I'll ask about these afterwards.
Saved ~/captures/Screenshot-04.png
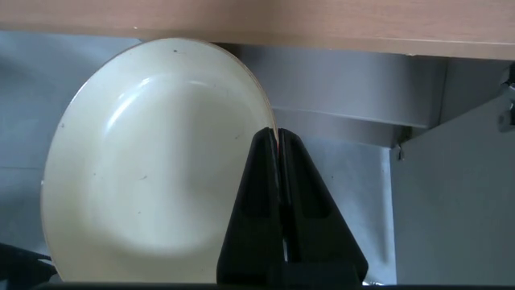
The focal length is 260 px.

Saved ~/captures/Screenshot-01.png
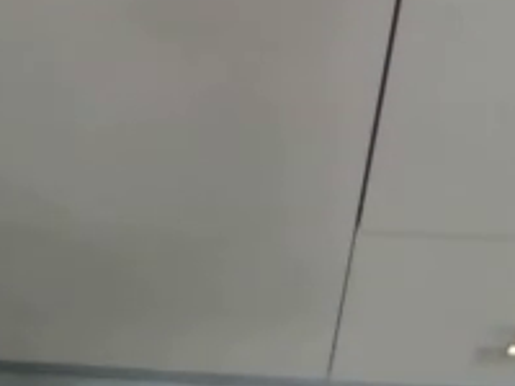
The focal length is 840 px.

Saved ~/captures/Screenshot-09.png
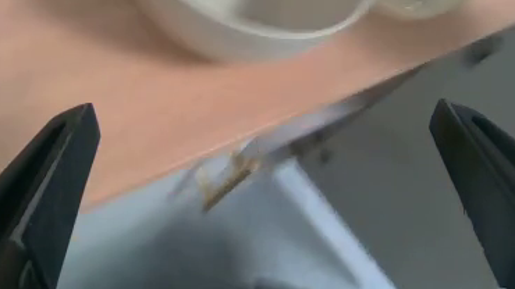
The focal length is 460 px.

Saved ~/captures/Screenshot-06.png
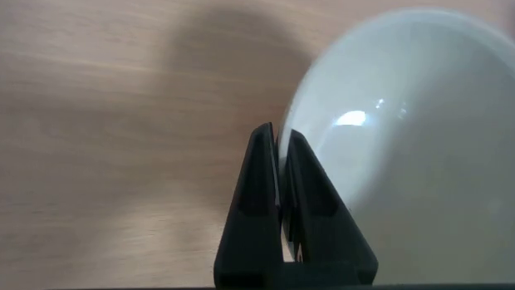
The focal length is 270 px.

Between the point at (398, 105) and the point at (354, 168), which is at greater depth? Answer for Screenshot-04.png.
The point at (354, 168)
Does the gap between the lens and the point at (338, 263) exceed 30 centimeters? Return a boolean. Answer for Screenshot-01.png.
True
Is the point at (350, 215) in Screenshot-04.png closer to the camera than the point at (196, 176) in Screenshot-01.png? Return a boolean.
False
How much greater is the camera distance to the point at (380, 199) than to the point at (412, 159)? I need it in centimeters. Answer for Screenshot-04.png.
Around 26.9 centimeters
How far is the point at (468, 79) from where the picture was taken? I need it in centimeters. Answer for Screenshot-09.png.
Around 66.0 centimeters
